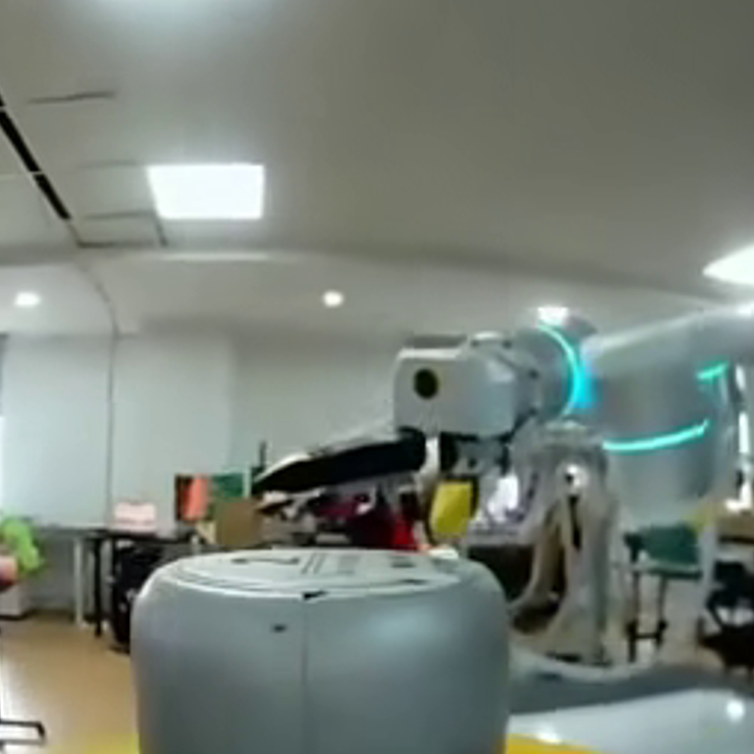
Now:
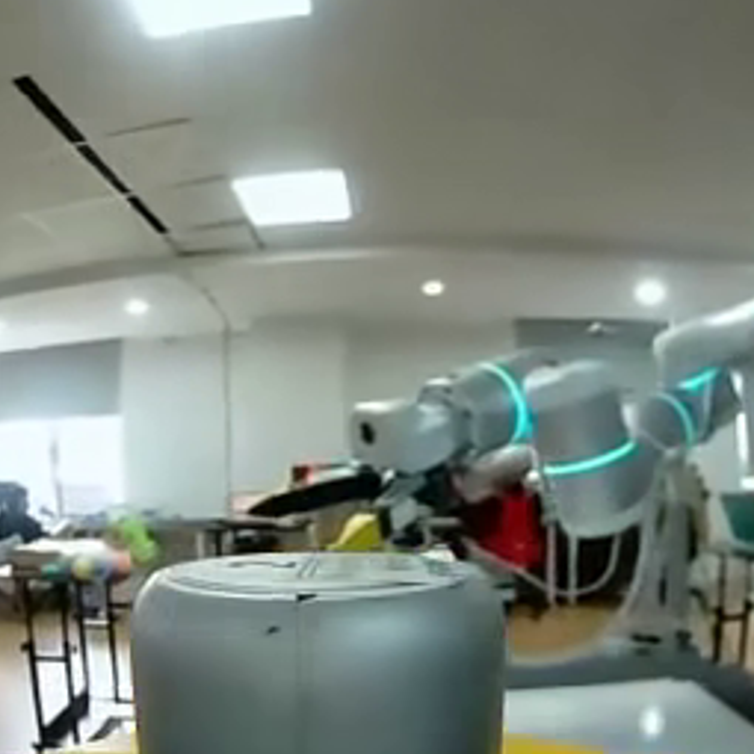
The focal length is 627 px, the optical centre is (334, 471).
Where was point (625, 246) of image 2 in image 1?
[533, 268]
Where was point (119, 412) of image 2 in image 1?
[0, 412]
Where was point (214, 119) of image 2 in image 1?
[140, 96]
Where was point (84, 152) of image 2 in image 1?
[0, 119]
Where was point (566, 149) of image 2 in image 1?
[494, 163]
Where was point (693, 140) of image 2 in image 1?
[623, 165]
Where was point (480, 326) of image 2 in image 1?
[373, 341]
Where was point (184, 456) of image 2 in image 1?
[63, 461]
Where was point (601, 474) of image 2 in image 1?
[685, 451]
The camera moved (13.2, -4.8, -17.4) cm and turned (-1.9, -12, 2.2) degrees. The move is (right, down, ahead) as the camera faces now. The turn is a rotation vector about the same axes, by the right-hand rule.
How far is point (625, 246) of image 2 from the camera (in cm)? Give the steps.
In image 1: (533, 268)
Lens distortion: too large to triangulate
Depth ≈ 389.9 cm
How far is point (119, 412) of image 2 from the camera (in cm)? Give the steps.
In image 1: (0, 412)
Lens distortion: too large to triangulate
Depth ≈ 494.0 cm
